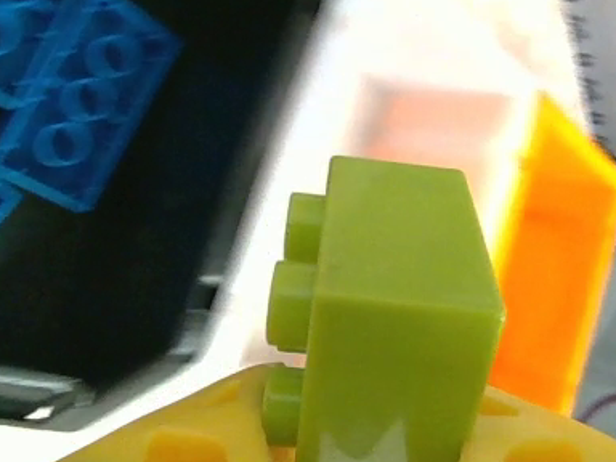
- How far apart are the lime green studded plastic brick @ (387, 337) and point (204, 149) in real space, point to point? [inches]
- My estimate is 5.4 inches.
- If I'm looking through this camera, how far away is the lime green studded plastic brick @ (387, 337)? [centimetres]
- It's 6.5 centimetres away.
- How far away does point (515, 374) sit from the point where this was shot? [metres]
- Around 0.358 metres.
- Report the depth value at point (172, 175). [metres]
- Maybe 0.201 metres.
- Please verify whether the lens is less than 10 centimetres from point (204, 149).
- No.
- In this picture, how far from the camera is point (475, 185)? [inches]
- It's 10.5 inches away.
